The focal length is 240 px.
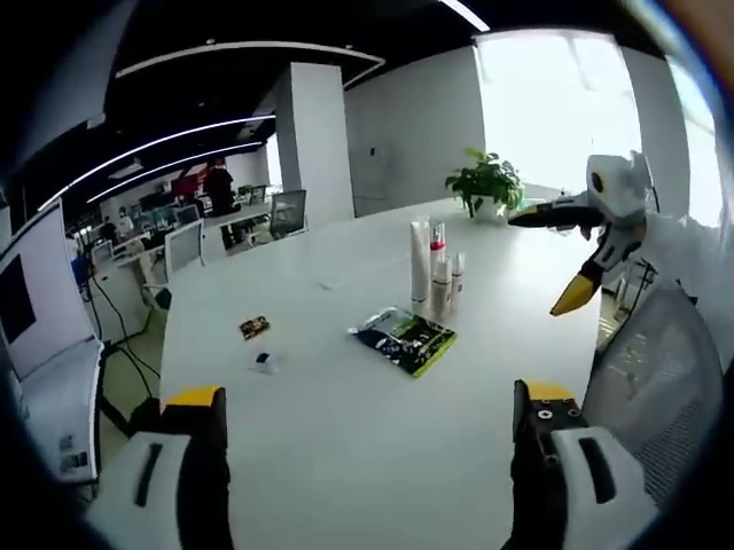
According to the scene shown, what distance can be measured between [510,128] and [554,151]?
0.531 m

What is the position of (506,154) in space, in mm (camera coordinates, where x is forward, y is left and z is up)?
(2067, -1446, 1303)

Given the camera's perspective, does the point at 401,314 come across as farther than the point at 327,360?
Yes

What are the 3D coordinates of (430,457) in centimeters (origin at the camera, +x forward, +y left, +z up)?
(20.8, -6.6, -20.2)

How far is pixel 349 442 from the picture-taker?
23.7 cm

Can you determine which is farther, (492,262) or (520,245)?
(520,245)

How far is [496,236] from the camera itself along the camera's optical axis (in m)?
0.861

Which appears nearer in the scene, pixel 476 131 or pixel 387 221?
pixel 387 221

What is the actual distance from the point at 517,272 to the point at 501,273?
0.055 m

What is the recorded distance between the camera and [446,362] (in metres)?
0.341

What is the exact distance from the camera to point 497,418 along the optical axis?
23.6 centimetres

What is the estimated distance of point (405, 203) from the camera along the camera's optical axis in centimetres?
327.1

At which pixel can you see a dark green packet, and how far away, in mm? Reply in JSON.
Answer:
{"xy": [403, 338], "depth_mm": 400}

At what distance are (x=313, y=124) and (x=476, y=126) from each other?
6.229ft

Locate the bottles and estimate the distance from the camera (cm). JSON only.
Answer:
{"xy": [438, 274], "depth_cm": 40.2}

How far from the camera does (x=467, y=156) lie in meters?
2.351

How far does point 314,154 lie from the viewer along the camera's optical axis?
2.631 metres

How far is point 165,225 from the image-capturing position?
111.79 inches

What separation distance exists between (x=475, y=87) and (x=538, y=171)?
45.74 inches
